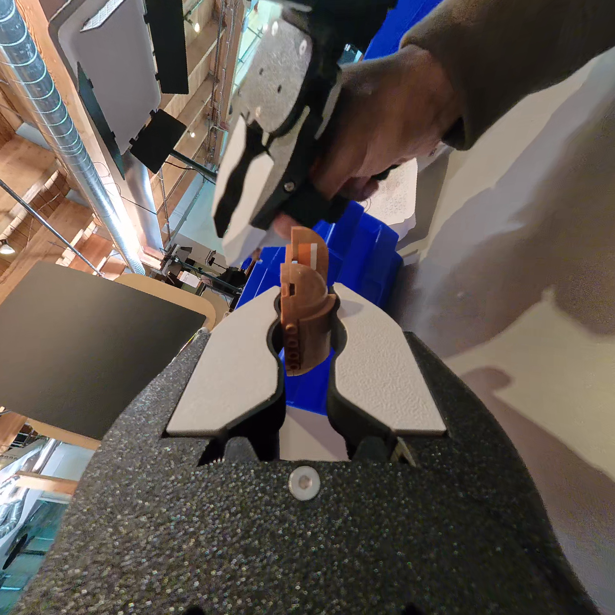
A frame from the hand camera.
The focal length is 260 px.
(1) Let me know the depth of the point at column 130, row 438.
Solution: 0.061 m
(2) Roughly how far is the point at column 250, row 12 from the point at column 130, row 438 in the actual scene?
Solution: 7.484 m
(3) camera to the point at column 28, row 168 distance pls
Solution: 2.705 m
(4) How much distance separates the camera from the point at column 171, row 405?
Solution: 0.069 m
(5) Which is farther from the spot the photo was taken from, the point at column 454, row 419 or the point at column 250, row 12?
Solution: The point at column 250, row 12
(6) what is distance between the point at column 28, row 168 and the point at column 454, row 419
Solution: 4.233 m
